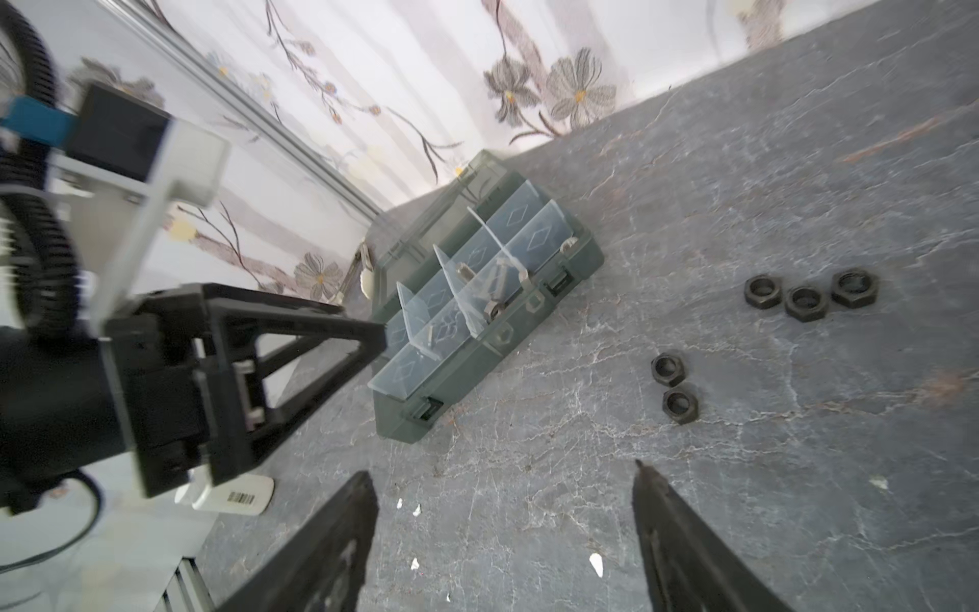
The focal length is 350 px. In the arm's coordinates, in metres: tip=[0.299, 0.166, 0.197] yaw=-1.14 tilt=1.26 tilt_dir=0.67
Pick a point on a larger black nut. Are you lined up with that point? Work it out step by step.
Larger black nut: pixel (763, 287)
Going straight down, the gripper lands at: (687, 556)
Offset right in the image ≈ 0.104 m
Offset up in the image ≈ 0.143 m
Image right, in the arm's axes = (cos(yaw), sin(yaw)) = (cos(-1.14), sin(-1.14)) = (0.418, -0.909)
Image up, in the arm's axes = (-sin(yaw), cos(yaw)) = (0.909, 0.418)
Move = offset right × image right + offset up × image up = 0.104 × (0.418, -0.909) + 0.143 × (0.909, 0.418) = (0.173, -0.035) m
Goal = tip + move = (0.299, 0.166) + (0.173, -0.035) = (0.472, 0.131) m
Distance to move = √(0.173² + (-0.035)²) = 0.177 m
Lined up (within 0.02 m)? 0.177 ≥ 0.02, so no
